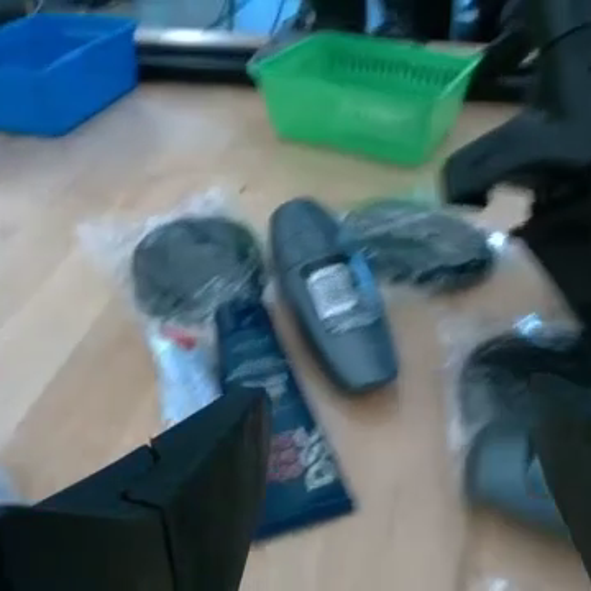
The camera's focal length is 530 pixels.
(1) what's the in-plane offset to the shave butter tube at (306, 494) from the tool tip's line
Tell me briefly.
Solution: Move 1.0 in left and 3.2 in down.
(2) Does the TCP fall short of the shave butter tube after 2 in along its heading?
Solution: Yes.
